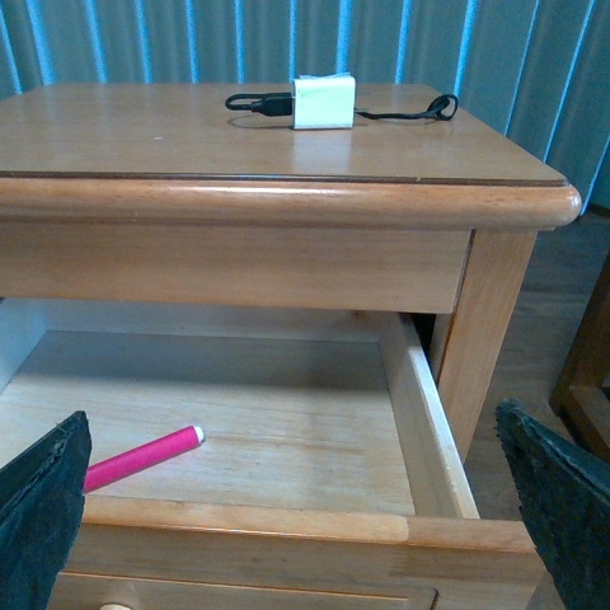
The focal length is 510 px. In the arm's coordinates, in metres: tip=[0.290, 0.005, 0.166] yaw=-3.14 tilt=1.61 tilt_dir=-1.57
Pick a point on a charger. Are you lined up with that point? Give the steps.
Charger: pixel (323, 101)
Spot straight below the gripper: below the image
Error right in the image ≈ 0.049 m
Error up in the image ≈ 0.338 m
Image right, in the arm's axes = (cos(yaw), sin(yaw)) = (cos(-3.14), sin(-3.14)) = (-1.000, -0.002)
Image up, in the arm's axes = (-sin(yaw), cos(yaw)) = (0.002, -1.000)
Move = error right * image right + error up * image up = 0.049 * (-1.000, -0.002) + 0.338 * (0.002, -1.000) = (-0.048, -0.338) m
Goal = tip + move = (0.290, 0.005) + (-0.048, -0.338) = (0.242, -0.333) m
Length of the move = sqrt((-0.048)^2 + (-0.338)^2) = 0.341 m
Lined up (within 0.02 m)? 0.341 >= 0.02, so no
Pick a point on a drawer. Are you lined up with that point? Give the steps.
Drawer: pixel (427, 426)
Spot straight below the gripper: below the image
Error right in the image ≈ 0.099 m
Error up in the image ≈ 0.168 m
Image right, in the arm's axes = (cos(yaw), sin(yaw)) = (cos(-3.14), sin(-3.14)) = (-1.000, -0.002)
Image up, in the arm's axes = (-sin(yaw), cos(yaw)) = (0.002, -1.000)
Move = error right * image right + error up * image up = 0.099 * (-1.000, -0.002) + 0.168 * (0.002, -1.000) = (-0.099, -0.168) m
Goal = tip + move = (0.290, 0.005) + (-0.099, -0.168) = (0.191, -0.163) m
Length of the move = sqrt((-0.099)^2 + (-0.168)^2) = 0.195 m
Lined up (within 0.02 m)? 0.195 >= 0.02, so no
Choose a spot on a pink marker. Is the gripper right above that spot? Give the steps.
Pink marker: pixel (142, 459)
Spot straight below the gripper: below the image
Error right in the image ≈ -0.091 m
Error up in the image ≈ 0.195 m
Image right, in the arm's axes = (cos(yaw), sin(yaw)) = (cos(-3.14), sin(-3.14)) = (-1.000, -0.002)
Image up, in the arm's axes = (-sin(yaw), cos(yaw)) = (0.002, -1.000)
Move = error right * image right + error up * image up = -0.091 * (-1.000, -0.002) + 0.195 * (0.002, -1.000) = (0.091, -0.195) m
Goal = tip + move = (0.290, 0.005) + (0.091, -0.195) = (0.381, -0.190) m
Length of the move = sqrt(0.091^2 + (-0.195)^2) = 0.215 m
Lined up (within 0.02 m)? 0.215 >= 0.02, so no
